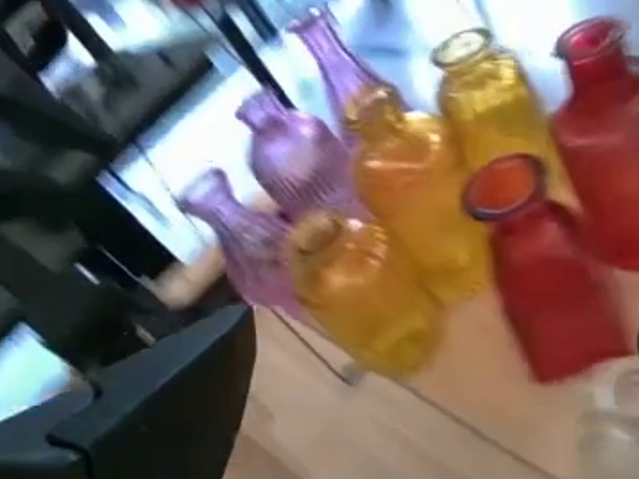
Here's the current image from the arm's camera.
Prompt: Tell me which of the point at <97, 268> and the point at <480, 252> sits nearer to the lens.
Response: point at <480, 252>

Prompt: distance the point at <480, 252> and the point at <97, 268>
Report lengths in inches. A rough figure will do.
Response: 33

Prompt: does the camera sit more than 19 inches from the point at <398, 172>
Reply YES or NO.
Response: NO.

